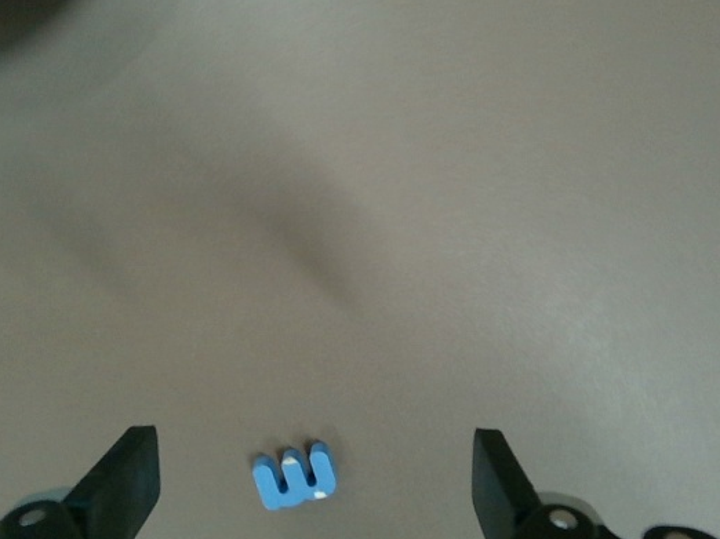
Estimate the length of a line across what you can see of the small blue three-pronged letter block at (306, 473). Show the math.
Real span ≈ 3.8 cm
Edges: (257, 486), (335, 467)
Span in the image = √((335 − 257)² + (486 − 467)²) = 80 px
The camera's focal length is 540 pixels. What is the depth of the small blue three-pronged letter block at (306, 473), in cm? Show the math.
Distance from the camera = focal length × real span / span in the image = 540 × 3.8 / 80 = 25.6 cm
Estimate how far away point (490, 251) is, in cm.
23.2
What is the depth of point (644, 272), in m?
0.232
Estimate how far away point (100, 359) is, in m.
0.246
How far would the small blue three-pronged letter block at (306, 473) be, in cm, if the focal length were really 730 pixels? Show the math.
Distance from the camera = focal length × real span / span in the image = 730 × 3.8 / 80 = 34.7 cm
